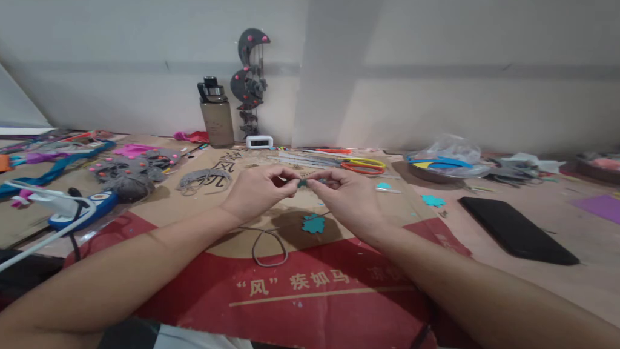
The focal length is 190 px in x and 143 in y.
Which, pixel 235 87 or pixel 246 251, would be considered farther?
pixel 235 87

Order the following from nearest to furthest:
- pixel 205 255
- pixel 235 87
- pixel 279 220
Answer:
pixel 205 255, pixel 279 220, pixel 235 87

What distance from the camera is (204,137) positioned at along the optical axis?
1.973 ft

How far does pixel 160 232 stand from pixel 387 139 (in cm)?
68.6

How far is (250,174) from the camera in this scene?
236mm

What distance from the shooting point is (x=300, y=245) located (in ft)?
0.908

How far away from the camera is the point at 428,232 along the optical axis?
13.99 inches

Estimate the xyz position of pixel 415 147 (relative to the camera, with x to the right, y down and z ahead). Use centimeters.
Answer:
(33.0, -11.5, 73.3)

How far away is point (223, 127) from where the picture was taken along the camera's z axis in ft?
1.747

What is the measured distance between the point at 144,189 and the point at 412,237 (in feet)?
1.406

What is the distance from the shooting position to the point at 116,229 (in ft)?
0.780

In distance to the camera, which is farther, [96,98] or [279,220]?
[96,98]

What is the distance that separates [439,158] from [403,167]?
0.276 feet

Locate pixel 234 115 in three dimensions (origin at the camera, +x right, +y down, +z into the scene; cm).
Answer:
(-24.1, -24.7, 58.2)

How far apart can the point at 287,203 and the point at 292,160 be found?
220 millimetres

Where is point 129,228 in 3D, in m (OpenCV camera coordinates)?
(-0.287, 0.114, 0.243)

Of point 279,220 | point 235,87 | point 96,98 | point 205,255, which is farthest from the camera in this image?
point 96,98

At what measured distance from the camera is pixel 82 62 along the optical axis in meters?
0.537

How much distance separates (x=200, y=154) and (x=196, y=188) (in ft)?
0.725

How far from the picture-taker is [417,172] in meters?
0.579

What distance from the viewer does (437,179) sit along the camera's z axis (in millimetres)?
561

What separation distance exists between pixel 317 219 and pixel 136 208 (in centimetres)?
32.5
